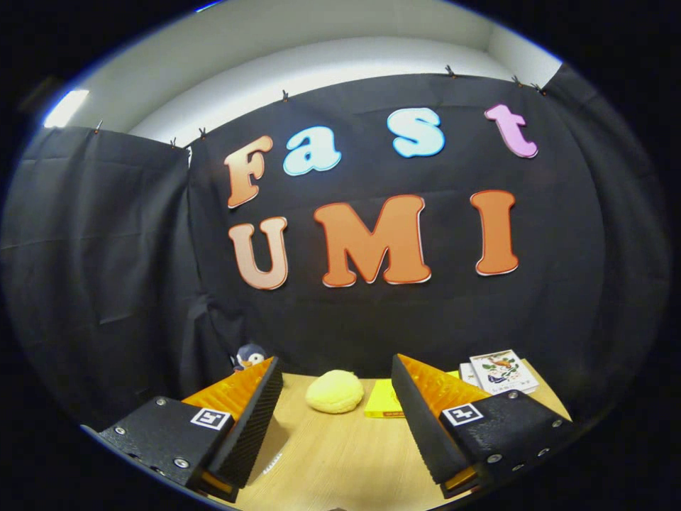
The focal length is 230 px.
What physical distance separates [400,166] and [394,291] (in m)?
0.46

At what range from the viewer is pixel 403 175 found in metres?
0.67

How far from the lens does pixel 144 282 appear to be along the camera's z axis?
745 millimetres

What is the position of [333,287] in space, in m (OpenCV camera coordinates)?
(-0.023, 0.123, 0.783)

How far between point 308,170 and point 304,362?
2.806ft

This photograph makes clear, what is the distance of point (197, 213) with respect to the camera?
3.423 feet

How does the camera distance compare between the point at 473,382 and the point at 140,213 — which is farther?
the point at 140,213

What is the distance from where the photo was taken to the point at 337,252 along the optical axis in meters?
0.77

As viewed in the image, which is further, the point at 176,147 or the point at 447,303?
the point at 176,147

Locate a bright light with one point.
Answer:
(66,107)

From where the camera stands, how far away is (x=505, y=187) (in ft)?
1.83

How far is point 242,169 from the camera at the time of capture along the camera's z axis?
916 millimetres

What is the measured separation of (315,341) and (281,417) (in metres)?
0.37

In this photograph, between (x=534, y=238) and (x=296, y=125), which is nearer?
(x=534, y=238)

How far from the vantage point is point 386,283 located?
718 mm

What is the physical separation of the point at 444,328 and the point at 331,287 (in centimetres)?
40.9

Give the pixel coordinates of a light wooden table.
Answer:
(337, 454)

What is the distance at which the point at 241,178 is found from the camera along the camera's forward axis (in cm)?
92.1

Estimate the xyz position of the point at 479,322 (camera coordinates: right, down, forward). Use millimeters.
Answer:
(440, 237, 614)
